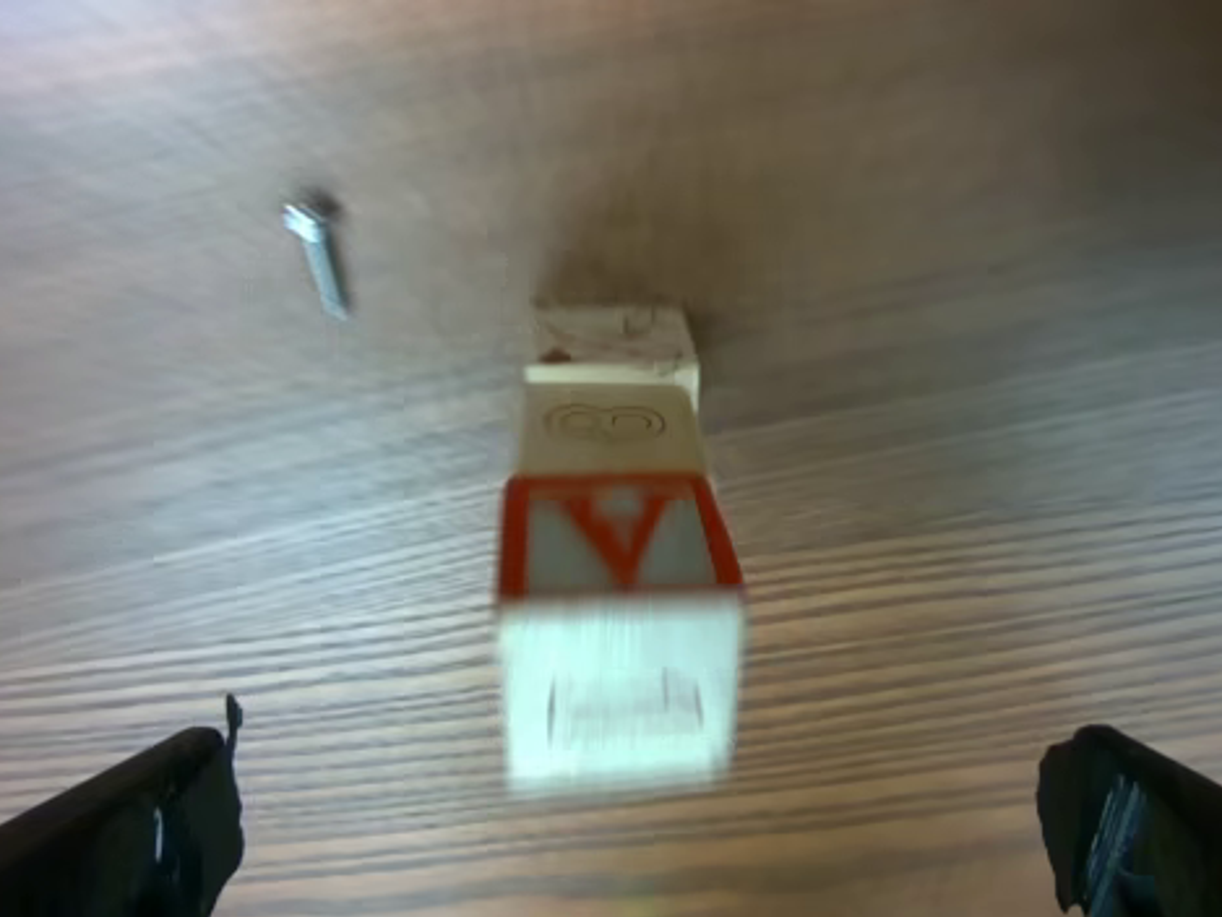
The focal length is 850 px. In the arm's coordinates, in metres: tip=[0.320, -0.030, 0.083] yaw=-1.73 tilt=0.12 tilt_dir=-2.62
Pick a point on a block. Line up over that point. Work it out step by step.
Block: at (597, 342)
Going straight down, the gripper lands at: (640, 696)
Gap right in the picture ≈ -0.004 m
Gap up in the picture ≈ 0.018 m
Picture right, in the arm's axes = (cos(yaw), sin(yaw)) = (cos(-1.73), sin(-1.73)) = (-0.159, -0.987)
Picture up, in the arm's axes = (-sin(yaw), cos(yaw)) = (0.987, -0.159)
Move = gap right × picture right + gap up × picture up = -0.004 × (-0.159, -0.987) + 0.018 × (0.987, -0.159) = (0.018, 0.001) m
Goal = tip + move = (0.320, -0.030) + (0.018, 0.001) = (0.338, -0.029) m
Distance to move = √(0.018² + 0.001²) = 0.018 m
Lined up before moving (within 0.02 m)? 0.018 < 0.02, so yes
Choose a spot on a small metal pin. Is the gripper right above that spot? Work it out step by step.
Small metal pin: at (303, 212)
Going straight down, the gripper lands at: (640, 696)
Gap right in the picture ≈ -0.057 m
Gap up in the picture ≈ 0.037 m
Picture right, in the arm's axes = (cos(yaw), sin(yaw)) = (cos(-1.73), sin(-1.73)) = (-0.159, -0.987)
Picture up, in the arm's axes = (-sin(yaw), cos(yaw)) = (0.987, -0.159)
Move = gap right × picture right + gap up × picture up = -0.057 × (-0.159, -0.987) + 0.037 × (0.987, -0.159) = (0.046, 0.050) m
Goal = tip + move = (0.320, -0.030) + (0.046, 0.050) = (0.366, 0.020) m
Distance to move = √(0.046² + 0.050²) = 0.068 m
Lined up (within 0.02 m)? 0.068 ≥ 0.02, so no
